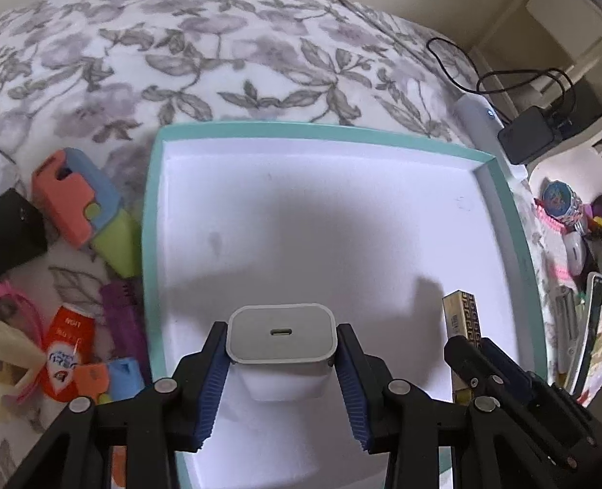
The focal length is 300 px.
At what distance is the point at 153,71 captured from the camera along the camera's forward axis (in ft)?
0.619

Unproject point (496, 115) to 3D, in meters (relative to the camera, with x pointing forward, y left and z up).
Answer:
(0.276, -0.238, 0.156)

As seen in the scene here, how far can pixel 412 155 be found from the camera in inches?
8.59

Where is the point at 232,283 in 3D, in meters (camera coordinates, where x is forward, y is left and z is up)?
(0.157, 0.037, -0.021)

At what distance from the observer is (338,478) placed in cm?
13.7

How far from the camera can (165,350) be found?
0.430 feet

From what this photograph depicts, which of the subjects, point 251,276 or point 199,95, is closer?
point 251,276

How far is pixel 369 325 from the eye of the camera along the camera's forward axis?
173mm

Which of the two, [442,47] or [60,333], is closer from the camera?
[60,333]

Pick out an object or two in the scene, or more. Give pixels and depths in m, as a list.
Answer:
- floral cloth (177,37): 0.207 m
- teal-rimmed white tray (150,221): 0.130 m
- smooth white charger cube (279,346): 0.106 m

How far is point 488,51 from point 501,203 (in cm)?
42.9

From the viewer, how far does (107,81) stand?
0.175 m

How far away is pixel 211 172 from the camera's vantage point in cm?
17.3

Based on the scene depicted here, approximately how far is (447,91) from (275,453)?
394 mm

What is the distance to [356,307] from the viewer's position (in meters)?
0.174

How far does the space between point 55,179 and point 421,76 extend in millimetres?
365

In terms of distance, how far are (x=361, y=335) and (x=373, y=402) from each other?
0.098 m

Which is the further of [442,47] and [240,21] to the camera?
[442,47]
